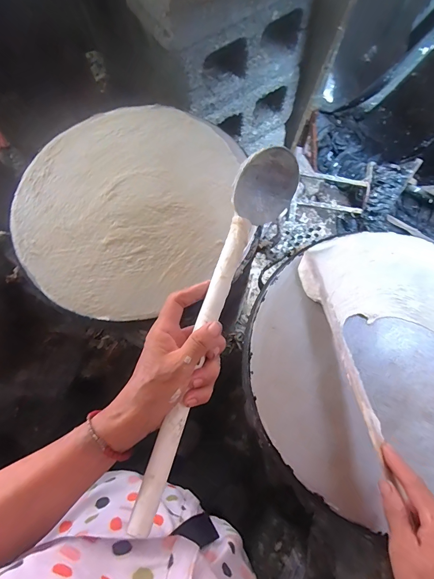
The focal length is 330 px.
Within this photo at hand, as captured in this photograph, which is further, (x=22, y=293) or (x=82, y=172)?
(x=22, y=293)

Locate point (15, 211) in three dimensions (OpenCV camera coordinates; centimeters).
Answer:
(-31.8, -12.4, 51.5)

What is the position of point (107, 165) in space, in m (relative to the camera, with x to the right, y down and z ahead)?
(-0.177, -0.201, 0.527)

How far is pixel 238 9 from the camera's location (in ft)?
2.276

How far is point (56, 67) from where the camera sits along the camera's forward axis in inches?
40.55

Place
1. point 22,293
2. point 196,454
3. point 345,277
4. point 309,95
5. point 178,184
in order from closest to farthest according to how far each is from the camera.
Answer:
point 345,277 → point 178,184 → point 22,293 → point 309,95 → point 196,454

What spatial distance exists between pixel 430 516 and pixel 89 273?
468mm

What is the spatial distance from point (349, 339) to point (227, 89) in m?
0.753

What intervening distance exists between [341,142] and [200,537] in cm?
167.9

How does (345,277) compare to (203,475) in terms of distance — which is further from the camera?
(203,475)

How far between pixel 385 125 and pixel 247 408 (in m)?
1.601

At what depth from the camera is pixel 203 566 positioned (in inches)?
10.64

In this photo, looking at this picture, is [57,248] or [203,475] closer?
[57,248]

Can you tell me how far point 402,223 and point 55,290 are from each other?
1.393 meters

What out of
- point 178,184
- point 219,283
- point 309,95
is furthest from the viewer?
point 309,95

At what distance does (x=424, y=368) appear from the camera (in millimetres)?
410

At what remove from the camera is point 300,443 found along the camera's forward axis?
15.56 inches

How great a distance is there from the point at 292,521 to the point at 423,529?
0.907 meters

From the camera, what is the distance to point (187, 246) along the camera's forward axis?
1.583ft

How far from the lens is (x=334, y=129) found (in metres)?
1.560

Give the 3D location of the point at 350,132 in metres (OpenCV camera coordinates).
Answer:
(0.646, -0.759, 1.576)

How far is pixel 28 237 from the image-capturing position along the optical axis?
1.615 feet

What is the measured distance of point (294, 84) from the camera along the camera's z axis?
3.188 ft
